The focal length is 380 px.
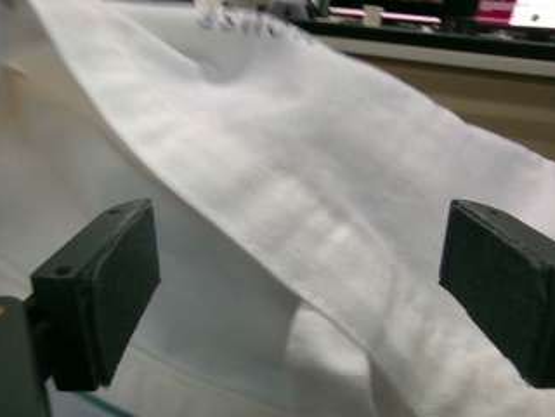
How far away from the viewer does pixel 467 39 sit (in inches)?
41.69

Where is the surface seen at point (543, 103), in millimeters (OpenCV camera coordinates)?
(999, -394, 1401)

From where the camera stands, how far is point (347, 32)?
3.640ft

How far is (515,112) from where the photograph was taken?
143.7cm

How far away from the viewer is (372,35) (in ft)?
3.615

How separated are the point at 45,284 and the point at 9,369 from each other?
1.6cm

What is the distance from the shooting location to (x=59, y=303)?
0.066 m

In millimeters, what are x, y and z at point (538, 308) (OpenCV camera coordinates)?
(49, 19, 70)

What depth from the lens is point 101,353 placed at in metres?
0.071

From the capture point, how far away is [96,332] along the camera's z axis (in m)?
0.069

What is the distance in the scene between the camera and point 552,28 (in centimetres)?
155.6

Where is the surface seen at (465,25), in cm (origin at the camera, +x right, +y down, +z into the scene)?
(82.7, -80.4, 164.1)

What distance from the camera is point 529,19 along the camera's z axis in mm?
1567

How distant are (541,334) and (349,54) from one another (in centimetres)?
153.3
